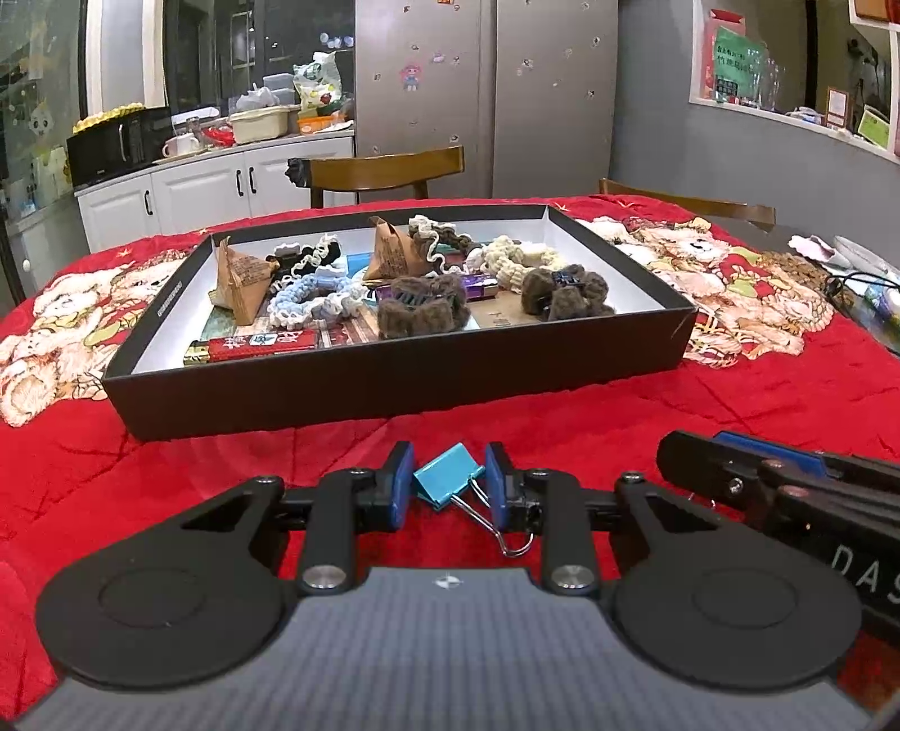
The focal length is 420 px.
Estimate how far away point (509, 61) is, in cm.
113.0
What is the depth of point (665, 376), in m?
0.225
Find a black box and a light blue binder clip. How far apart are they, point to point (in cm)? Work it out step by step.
Black box: at (394, 383), depth ≈ 18.8 cm
Light blue binder clip: at (447, 481), depth ≈ 14.6 cm
Difference across the image ≈ 4.0 cm
Depth difference = 18.8 - 14.6 = 4.2 cm
Total distance = √(difference across the image² + depth difference²) = √(4.0² + 4.2²) = 5.8 cm
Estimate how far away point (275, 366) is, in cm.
16.9
